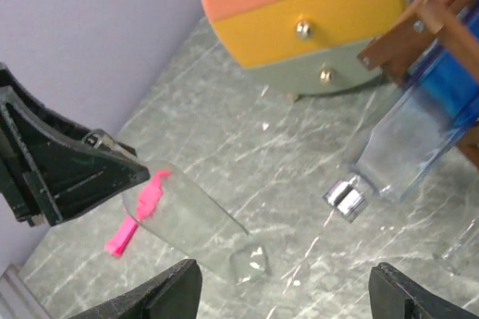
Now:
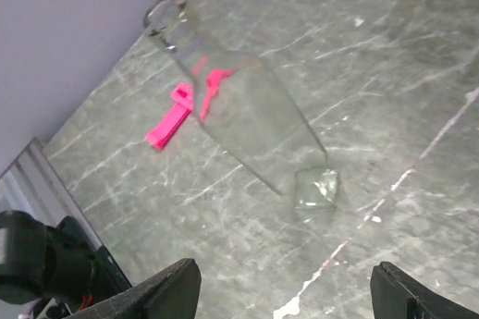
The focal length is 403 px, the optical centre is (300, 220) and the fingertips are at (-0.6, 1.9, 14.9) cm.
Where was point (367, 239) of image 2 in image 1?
[291, 301]
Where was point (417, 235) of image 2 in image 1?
[329, 290]
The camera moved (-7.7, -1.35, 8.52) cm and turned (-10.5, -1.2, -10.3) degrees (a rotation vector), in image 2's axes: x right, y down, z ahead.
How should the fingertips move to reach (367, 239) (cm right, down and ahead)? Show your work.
Match in image 1: (291, 301)
Lens distortion: small
Corrected for the turn = (291, 301) rotated by (10.5, 1.2, 10.3) degrees = (292, 224)
Shift in x = 292 − 367 = -75 px
Pixels from centre = 292 − 300 = -8 px
Depth = (focal length × move right − pixels from centre × move ahead) / shift = (403 × (-7.7) − (-8) × 8.52) / (-75) = (-3103.1 − (-68.16)) / (-75) = -3034.94 / (-75) = 40.5 cm
Right of the camera = (x − centre x) × depth / focal length = (367 − 300) × 40.5 / 403 = 6.7 cm
Down from the camera = (y − centre y) × depth / focal length = (239 − 220) × 40.5 / 403 = 1.9 cm
From the fingertips = (right, down, depth) − fingertips = (6.7, 1.9, 40.5) − (-0.6, 1.9, 14.9) = (7.3, 0.0, 25.6) cm
Between the fingers? no
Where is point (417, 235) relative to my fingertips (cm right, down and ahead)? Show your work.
Match in image 1: (329, 290)
Lens distortion: small
Corrected for the turn = (329, 290) rotated by (10.5, 1.2, 10.3) degrees = (331, 221)
Shift in x = 331 − 417 = -86 px
Pixels from centre = 331 − 300 = 31 px
Depth = (focal length × move right − pixels from centre × move ahead) / shift = (403 × (-7.7) − 31 × 8.52) / (-86) = (-3103.1 − 264.12) / (-86) = -3367.22 / (-86) = 39.2 cm
Right of the camera = (x − centre x) × depth / focal length = (417 − 300) × 39.2 / 403 = 11.4 cm
Down from the camera = (y − centre y) × depth / focal length = (235 − 220) × 39.2 / 403 = 1.5 cm
From the fingertips = (right, down, depth) − fingertips = (11.4, 1.5, 39.2) − (-0.6, 1.9, 14.9) = (12.0, -0.4, 24.3) cm
Between the fingers? no
